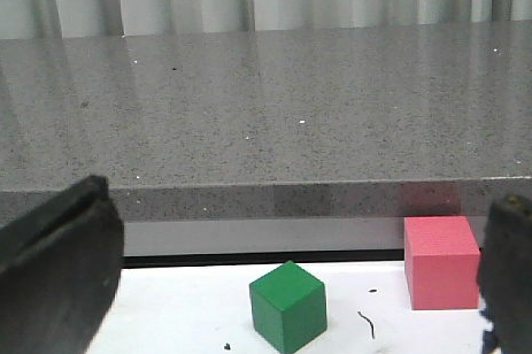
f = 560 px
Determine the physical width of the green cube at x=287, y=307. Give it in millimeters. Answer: About 75 mm.
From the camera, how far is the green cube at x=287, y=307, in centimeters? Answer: About 46.3 cm.
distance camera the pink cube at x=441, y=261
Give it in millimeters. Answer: About 500 mm.
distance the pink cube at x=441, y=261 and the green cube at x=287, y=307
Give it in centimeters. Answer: About 14.2 cm.
